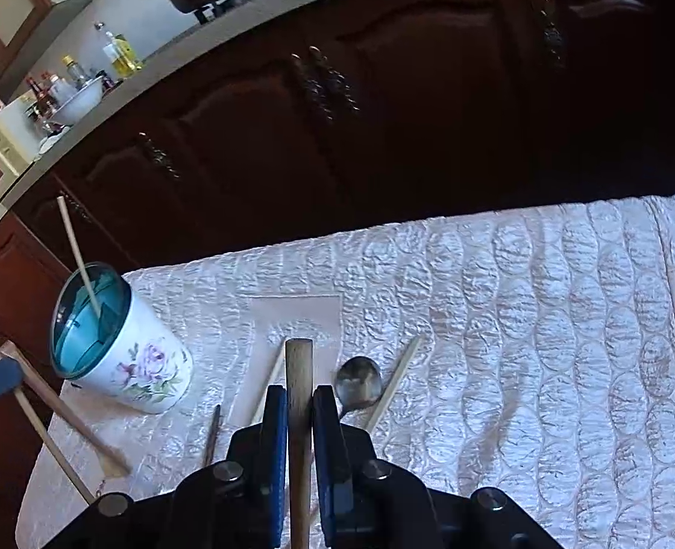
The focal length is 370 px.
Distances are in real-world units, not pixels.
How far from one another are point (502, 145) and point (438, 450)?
1.961ft

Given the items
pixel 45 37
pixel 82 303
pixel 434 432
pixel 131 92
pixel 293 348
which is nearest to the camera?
pixel 293 348

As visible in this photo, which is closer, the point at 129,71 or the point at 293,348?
the point at 293,348

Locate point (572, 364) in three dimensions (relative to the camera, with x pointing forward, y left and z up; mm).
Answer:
(222, -170, -59)

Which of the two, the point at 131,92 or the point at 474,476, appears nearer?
the point at 474,476

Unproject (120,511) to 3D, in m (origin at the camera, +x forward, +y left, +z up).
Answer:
(0.053, 0.042, -0.047)

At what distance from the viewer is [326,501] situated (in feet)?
0.218

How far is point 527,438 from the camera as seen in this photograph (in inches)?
8.20

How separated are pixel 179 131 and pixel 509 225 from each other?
692mm

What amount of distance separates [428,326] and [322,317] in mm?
93

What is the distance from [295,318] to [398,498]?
0.279 m

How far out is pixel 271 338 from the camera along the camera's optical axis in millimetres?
347

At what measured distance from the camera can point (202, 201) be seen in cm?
85.2

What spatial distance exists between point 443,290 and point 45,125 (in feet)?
4.730

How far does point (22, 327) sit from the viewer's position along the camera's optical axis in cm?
95.2

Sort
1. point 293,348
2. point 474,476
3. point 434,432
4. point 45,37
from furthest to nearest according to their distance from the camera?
point 45,37 > point 434,432 > point 474,476 > point 293,348

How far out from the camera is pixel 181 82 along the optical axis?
615 mm

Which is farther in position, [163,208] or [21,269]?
[21,269]

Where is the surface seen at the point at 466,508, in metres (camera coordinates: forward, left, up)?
(0.065, -0.030, -0.049)

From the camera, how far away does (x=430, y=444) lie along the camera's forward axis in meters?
0.233

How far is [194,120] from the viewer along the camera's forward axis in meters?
0.685

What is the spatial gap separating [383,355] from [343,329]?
4.3 cm

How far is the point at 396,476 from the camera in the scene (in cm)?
7.2
